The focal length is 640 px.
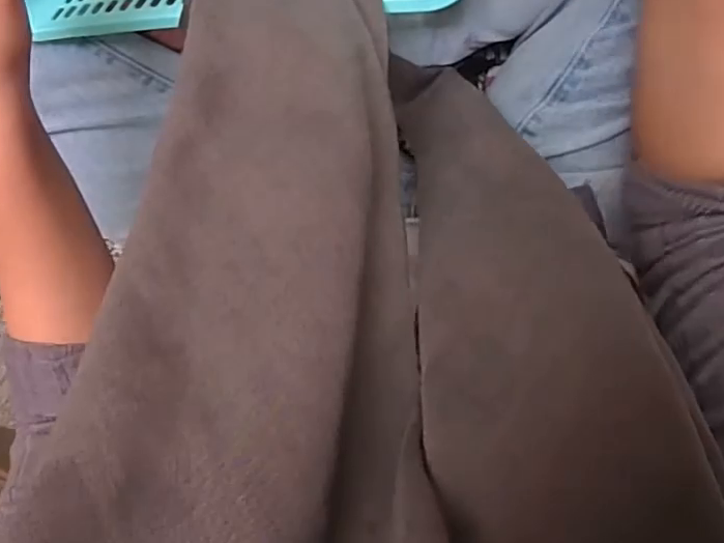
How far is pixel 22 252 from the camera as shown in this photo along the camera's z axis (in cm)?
27.8

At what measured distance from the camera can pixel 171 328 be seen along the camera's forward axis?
0.571 ft

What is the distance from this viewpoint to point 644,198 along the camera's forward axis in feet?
0.94

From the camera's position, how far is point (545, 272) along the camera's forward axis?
212 millimetres

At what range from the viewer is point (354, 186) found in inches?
8.24

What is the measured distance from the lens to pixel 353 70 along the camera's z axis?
9.63 inches

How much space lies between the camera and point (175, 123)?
0.688 feet

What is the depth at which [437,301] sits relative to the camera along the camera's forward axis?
228mm

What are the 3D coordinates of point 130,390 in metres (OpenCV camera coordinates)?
(-0.058, 0.032, 0.157)

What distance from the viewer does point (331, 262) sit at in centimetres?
19.0
